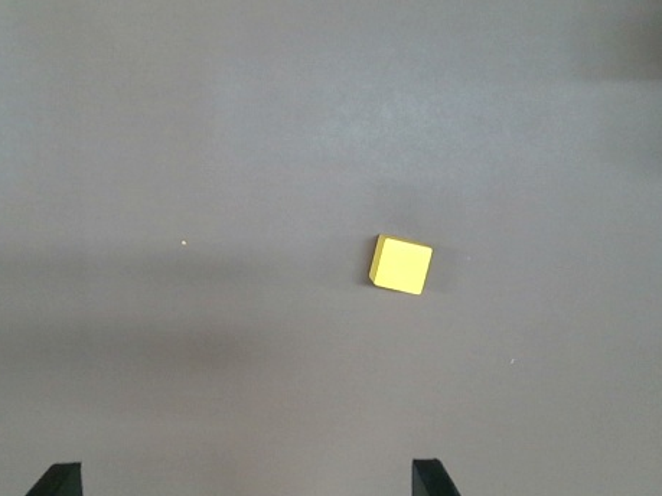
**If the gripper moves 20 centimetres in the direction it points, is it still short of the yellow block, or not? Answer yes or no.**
Yes.

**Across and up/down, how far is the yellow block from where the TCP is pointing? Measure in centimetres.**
Right: 13.2 centimetres; up: 1.9 centimetres.

